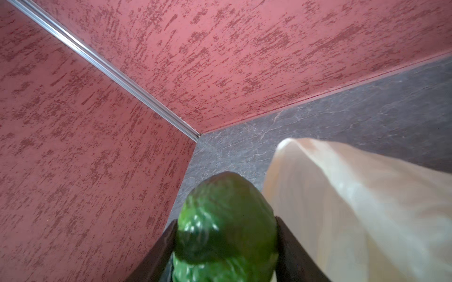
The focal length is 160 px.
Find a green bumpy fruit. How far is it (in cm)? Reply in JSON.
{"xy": [226, 241], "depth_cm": 6.8}
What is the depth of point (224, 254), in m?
0.067
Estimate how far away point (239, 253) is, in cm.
6.8
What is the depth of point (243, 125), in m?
0.621
